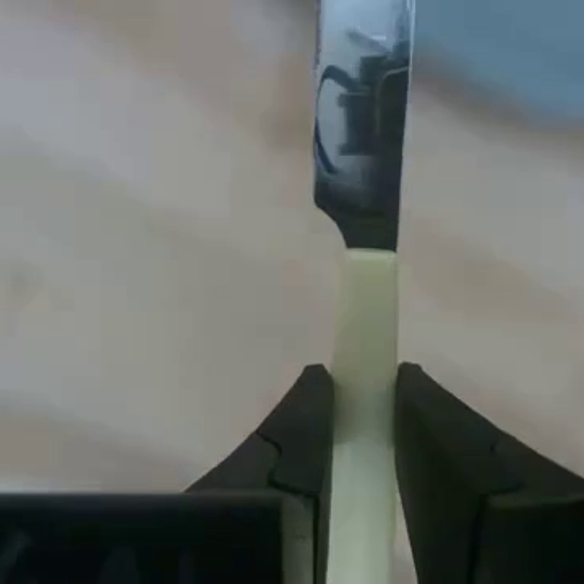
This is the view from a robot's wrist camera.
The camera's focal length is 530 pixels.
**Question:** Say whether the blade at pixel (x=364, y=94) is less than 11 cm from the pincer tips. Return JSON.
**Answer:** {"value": true}

